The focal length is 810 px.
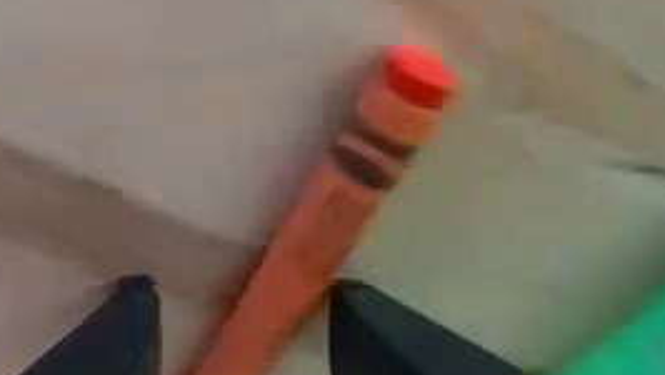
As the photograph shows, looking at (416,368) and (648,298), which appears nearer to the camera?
(416,368)

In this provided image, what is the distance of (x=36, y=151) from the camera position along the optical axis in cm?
9.1

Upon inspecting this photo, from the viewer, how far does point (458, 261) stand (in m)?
0.116

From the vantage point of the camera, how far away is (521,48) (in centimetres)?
9.7

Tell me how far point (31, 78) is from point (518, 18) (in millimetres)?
55

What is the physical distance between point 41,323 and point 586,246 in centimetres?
7.6

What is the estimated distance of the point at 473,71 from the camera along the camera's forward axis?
9.8 cm

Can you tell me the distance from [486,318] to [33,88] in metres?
0.073

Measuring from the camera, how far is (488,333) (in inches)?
5.01

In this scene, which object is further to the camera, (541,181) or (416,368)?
(541,181)

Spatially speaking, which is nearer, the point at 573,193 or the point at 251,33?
the point at 251,33

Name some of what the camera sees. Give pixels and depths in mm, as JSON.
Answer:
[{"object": "orange-red crayon", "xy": [291, 276], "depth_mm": 107}]

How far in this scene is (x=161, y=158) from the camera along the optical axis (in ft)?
0.314

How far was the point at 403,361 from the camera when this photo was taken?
0.083 meters

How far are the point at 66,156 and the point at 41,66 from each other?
12mm

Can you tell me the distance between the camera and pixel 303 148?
0.099 metres

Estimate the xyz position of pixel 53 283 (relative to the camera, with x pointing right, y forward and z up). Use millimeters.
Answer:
(-37, 104, -13)

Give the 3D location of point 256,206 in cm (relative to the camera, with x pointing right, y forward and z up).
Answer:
(-1.0, 10.3, -0.2)
